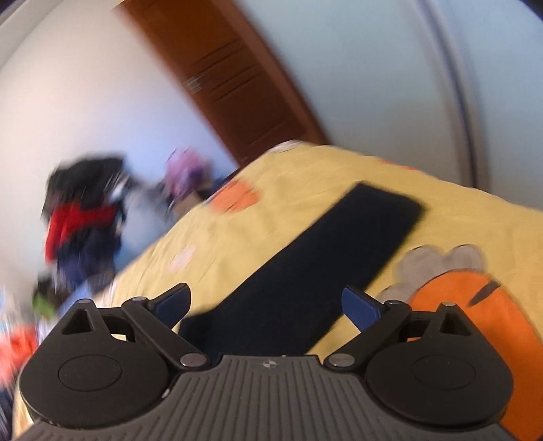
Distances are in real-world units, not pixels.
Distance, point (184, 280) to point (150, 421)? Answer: Around 36.9 centimetres.
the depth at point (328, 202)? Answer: Around 31.6 centimetres.
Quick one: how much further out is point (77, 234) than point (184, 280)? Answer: Around 92.5 centimetres.
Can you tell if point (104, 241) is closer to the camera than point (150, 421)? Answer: Nope.
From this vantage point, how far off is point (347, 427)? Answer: Around 3.5 centimetres.
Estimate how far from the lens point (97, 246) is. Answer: Around 136.8 centimetres.
